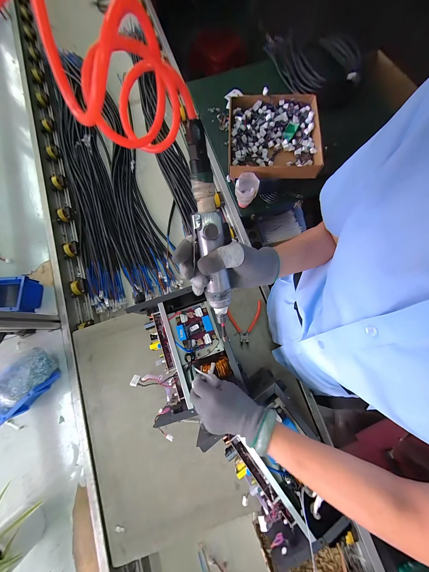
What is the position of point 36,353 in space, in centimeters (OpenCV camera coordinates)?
(-48.5, 18.3, 53.1)

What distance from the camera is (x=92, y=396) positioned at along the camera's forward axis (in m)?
0.558

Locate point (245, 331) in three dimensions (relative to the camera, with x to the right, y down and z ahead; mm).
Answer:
(94, 137, 581)

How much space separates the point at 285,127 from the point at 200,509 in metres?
1.111

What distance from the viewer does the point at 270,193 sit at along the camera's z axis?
2.181ft

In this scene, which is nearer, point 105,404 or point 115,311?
point 105,404

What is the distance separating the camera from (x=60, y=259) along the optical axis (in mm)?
683

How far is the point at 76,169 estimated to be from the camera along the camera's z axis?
0.785m

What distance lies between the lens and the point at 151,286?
69.6cm

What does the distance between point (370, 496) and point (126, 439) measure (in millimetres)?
546

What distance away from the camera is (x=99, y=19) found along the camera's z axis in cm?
86.1

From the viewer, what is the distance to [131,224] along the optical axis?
2.479ft

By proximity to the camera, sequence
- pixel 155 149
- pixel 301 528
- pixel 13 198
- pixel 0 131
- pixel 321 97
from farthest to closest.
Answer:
pixel 0 131, pixel 13 198, pixel 321 97, pixel 301 528, pixel 155 149

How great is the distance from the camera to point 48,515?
51.0 centimetres

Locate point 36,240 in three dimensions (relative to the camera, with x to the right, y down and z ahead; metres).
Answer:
(-0.626, -0.160, 0.683)

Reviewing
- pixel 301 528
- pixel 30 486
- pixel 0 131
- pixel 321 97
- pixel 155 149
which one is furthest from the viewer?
pixel 0 131

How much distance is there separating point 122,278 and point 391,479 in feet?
2.560

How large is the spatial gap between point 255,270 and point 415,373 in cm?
19.0

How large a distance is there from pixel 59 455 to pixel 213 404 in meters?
0.534

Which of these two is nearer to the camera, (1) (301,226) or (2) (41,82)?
(1) (301,226)

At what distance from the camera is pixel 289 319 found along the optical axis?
42.6 centimetres

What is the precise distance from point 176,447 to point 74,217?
0.838m

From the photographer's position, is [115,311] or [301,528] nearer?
[301,528]
